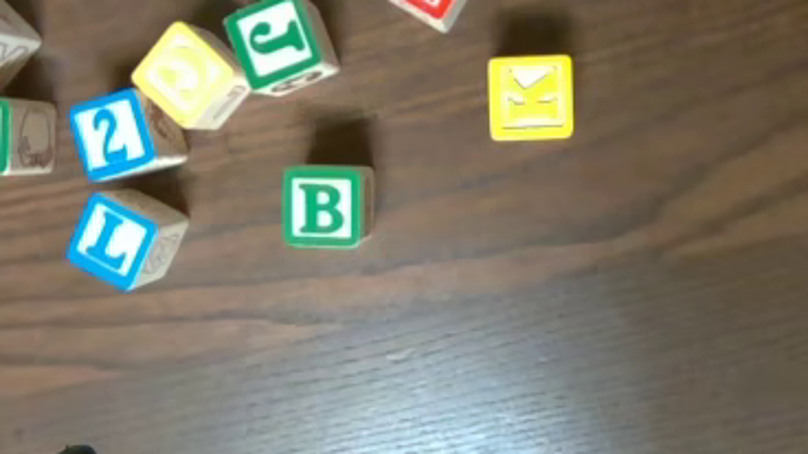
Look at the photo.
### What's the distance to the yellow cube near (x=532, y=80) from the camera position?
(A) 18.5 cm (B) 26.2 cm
(B)

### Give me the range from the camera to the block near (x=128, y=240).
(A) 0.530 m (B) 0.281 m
(B)

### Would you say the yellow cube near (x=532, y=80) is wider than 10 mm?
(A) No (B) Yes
(B)

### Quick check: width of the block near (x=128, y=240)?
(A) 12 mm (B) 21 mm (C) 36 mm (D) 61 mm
(C)

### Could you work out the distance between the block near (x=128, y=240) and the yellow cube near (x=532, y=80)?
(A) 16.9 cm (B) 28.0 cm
(A)

